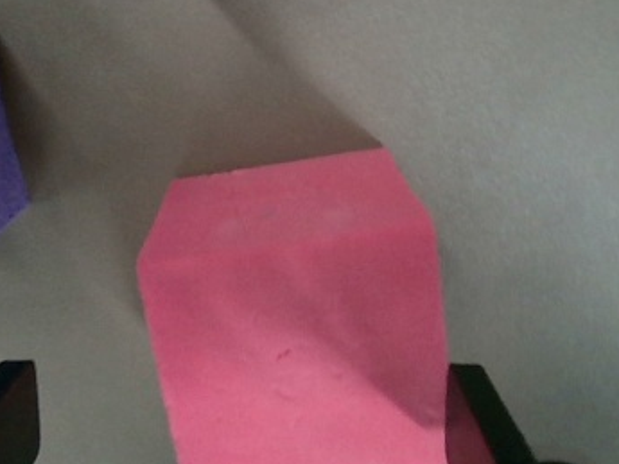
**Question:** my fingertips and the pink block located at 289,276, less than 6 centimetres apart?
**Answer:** yes

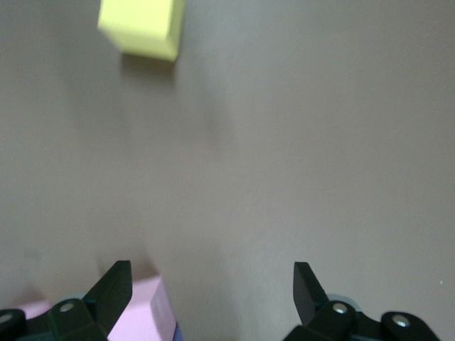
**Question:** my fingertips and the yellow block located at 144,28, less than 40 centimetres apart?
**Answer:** yes

